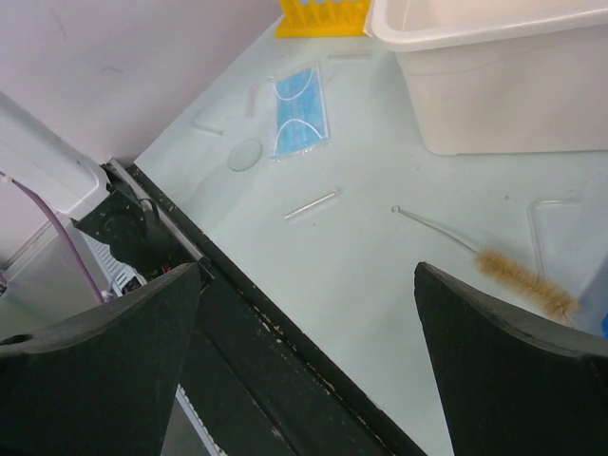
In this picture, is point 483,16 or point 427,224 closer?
point 427,224

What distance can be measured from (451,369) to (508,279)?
26.5cm

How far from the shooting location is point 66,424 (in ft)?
0.229

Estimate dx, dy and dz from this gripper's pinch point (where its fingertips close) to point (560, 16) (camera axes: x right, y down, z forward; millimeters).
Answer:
(172, -162, 100)

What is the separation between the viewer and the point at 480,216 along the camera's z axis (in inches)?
15.30

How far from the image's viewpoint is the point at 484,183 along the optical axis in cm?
40.4

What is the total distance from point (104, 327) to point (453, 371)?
0.314 feet

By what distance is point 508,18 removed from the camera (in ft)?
0.878

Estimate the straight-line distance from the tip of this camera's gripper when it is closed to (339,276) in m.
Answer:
0.274

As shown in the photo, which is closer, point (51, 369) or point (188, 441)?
point (51, 369)

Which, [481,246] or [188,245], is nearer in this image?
[481,246]

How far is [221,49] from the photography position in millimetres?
756

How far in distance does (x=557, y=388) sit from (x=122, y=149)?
0.803 meters

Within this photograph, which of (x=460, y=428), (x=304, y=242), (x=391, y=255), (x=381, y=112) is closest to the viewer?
(x=460, y=428)

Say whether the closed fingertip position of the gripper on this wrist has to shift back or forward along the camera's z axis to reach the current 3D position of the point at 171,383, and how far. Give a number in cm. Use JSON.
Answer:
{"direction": "back", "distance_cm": 2.9}

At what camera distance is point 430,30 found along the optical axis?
29.2 centimetres

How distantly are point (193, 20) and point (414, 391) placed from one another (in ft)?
2.369

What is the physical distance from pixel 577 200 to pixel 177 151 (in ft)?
1.933

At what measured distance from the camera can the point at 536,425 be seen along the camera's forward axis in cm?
7.1

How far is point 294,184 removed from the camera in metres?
0.511

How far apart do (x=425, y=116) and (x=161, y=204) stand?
43.0cm

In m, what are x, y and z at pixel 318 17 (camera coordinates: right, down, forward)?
(0.018, -0.382, 0.661)

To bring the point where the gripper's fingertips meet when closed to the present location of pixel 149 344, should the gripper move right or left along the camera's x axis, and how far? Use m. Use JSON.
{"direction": "left", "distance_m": 0.044}

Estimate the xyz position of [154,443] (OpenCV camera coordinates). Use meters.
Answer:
(-0.045, 0.062, 0.107)

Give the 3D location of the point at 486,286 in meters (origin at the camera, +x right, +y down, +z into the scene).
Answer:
(0.170, 0.053, 0.351)

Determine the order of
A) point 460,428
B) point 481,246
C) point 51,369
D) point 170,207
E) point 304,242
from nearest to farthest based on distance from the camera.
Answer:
1. point 51,369
2. point 460,428
3. point 481,246
4. point 304,242
5. point 170,207

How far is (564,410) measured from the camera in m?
0.063
